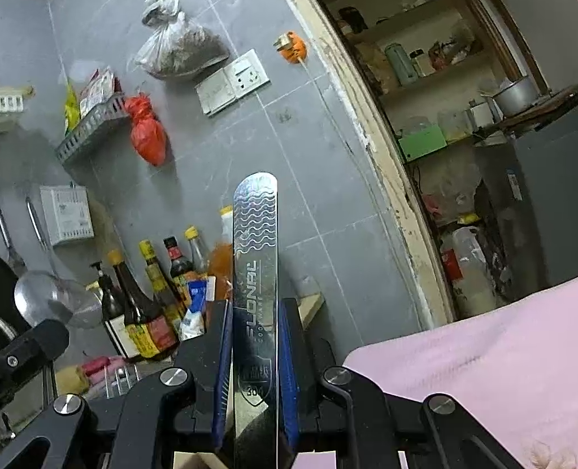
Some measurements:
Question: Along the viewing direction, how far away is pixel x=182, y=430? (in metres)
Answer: 0.067 m

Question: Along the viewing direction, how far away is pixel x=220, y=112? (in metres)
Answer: 0.738 m

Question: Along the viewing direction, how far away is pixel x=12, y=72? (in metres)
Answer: 0.714 m

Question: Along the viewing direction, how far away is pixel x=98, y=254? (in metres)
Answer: 0.865 m

